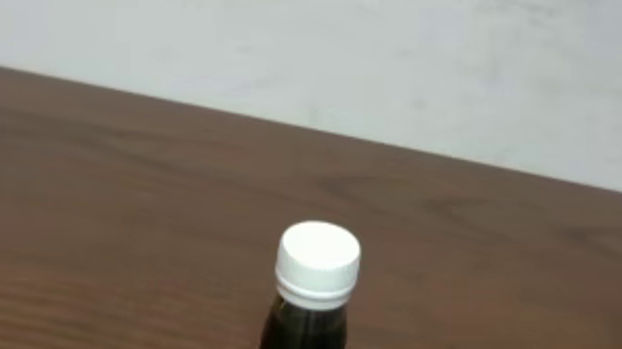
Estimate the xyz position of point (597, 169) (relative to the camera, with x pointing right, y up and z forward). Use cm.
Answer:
(25.2, 0.6, 58.1)

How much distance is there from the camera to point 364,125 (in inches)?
23.44

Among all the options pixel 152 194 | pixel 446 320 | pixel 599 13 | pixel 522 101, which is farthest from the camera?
pixel 522 101

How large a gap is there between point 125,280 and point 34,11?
300mm

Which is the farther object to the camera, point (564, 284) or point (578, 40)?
point (578, 40)

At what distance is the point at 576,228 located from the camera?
0.525 metres

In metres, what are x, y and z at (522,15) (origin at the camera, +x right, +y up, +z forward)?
(0.167, 0.124, 0.538)

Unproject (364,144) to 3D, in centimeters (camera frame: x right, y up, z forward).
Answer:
(4.8, 2.6, 60.1)

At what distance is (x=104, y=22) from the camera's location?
591mm

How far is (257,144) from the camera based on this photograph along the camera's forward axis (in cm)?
56.9

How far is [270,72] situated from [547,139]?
0.242m

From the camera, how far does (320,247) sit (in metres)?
0.239

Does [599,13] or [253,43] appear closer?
[599,13]

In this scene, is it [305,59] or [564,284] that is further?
[305,59]

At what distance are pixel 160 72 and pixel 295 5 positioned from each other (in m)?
0.130

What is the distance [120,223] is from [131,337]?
10.6 cm

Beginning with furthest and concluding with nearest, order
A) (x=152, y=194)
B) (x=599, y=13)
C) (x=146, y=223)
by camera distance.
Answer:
(x=599, y=13), (x=152, y=194), (x=146, y=223)

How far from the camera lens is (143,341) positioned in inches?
13.81

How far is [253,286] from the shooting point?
0.403m

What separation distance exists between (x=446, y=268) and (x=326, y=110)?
0.201 m

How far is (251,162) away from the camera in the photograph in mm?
537

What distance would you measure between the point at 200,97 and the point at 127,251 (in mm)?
219

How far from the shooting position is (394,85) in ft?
1.890
